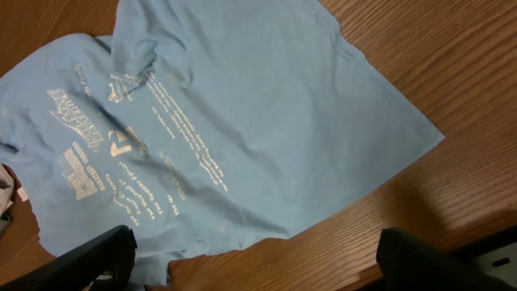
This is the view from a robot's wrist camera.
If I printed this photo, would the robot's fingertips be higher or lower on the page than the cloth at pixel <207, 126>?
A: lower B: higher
A
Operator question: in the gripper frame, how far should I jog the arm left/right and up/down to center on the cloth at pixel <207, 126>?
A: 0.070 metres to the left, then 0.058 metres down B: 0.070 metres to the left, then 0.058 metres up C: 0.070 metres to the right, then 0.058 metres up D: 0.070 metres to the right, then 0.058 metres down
A
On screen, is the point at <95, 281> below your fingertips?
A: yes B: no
A
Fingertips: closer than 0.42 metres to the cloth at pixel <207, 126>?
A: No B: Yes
B
